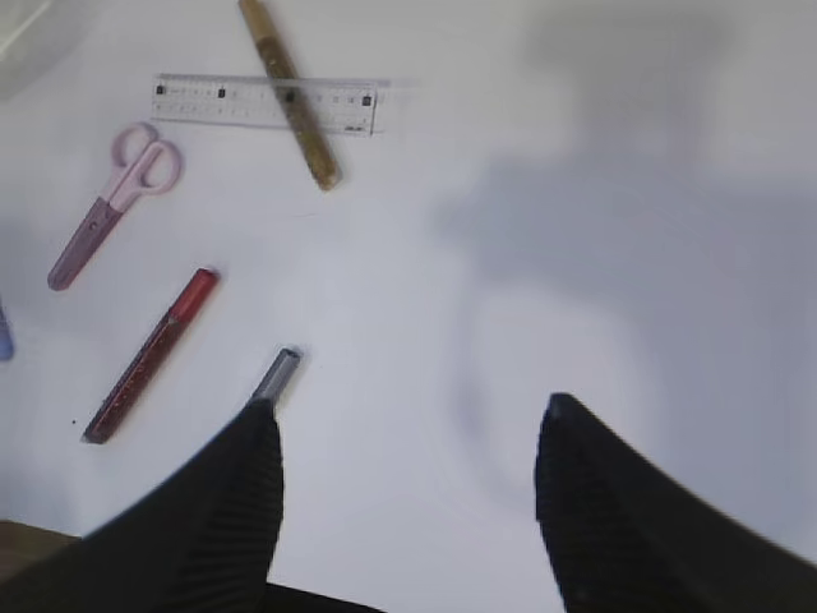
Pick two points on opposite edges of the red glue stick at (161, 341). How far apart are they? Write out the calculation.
Real size ~ 12.9 cm
Endpoints: (92, 442), (211, 270)
Size in pixels = sqrt((211 - 92)**2 + (442 - 270)**2) = 209 px
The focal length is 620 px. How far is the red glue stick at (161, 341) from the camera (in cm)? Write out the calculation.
Distance from the camera = focal length * real size / size in pixels = 620 * 12.9 / 209 = 38.3 cm
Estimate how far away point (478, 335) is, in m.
0.331
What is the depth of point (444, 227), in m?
0.341
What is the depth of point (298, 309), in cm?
36.3
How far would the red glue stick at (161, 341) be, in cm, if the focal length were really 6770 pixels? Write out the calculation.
Distance from the camera = focal length * real size / size in pixels = 6770 * 12.9 / 209 = 417.9 cm
